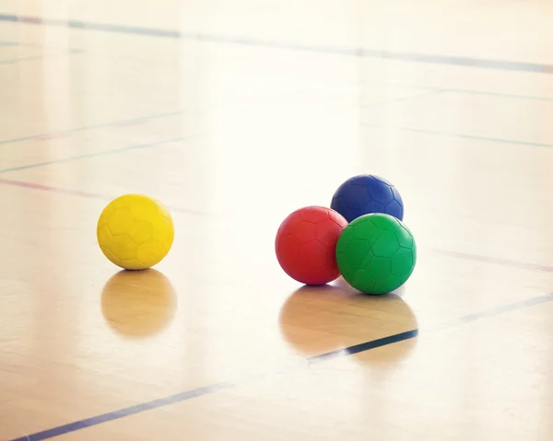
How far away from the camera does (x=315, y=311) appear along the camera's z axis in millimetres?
7694

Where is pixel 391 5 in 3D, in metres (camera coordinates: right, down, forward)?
(1.73, -3.26, 29.74)

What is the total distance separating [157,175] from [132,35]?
11697 millimetres

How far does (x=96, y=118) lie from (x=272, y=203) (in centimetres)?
455

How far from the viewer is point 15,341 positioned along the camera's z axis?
23.3ft

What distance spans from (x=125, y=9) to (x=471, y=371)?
22.1m

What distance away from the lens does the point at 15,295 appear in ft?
26.3

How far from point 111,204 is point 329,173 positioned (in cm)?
335

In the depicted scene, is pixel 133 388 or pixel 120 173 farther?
pixel 120 173

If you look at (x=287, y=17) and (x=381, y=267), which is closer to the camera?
(x=381, y=267)

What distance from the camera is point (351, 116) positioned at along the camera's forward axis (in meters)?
15.2

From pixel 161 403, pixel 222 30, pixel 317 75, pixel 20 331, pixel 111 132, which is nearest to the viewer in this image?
pixel 161 403

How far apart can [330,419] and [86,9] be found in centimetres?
2235

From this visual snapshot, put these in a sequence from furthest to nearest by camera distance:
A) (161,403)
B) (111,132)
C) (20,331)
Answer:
(111,132), (20,331), (161,403)

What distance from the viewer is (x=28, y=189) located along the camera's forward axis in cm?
1114

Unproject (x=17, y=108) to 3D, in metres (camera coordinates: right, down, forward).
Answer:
(-2.05, -0.89, 15.56)

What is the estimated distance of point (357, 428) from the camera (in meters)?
5.79

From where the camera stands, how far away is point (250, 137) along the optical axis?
1386cm

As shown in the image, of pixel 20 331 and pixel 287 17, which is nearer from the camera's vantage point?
pixel 20 331

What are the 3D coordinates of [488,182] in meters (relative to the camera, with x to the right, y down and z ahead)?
(1.25, -0.22, 11.57)

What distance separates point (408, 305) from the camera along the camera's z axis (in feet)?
25.7

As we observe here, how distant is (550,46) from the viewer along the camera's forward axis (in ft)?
71.5

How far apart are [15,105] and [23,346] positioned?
29.3 ft
